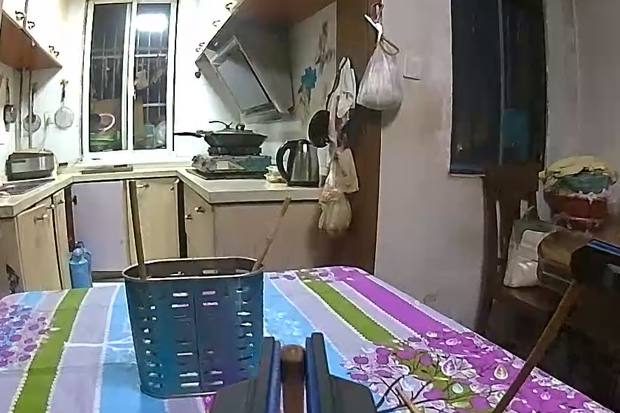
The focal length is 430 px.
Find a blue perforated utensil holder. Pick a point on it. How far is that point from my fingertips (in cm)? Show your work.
Where the fingertips would meet: at (293, 359), depth ~ 13.1 cm
Blue perforated utensil holder: at (196, 316), depth ~ 43.1 cm
Ahead = object depth - fingertip depth = 43.1 - 13.1 = 30.0 cm
Right of the fingertips ~ -10.1 cm
Down from the fingertips ~ 3.6 cm
Distance = sqrt(ahead**2 + right**2 + down**2) = sqrt(30.0**2 + (-10.1)**2 + 3.6**2) = 31.9 cm
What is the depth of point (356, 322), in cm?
65.2
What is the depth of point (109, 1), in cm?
286.9
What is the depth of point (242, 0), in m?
1.72
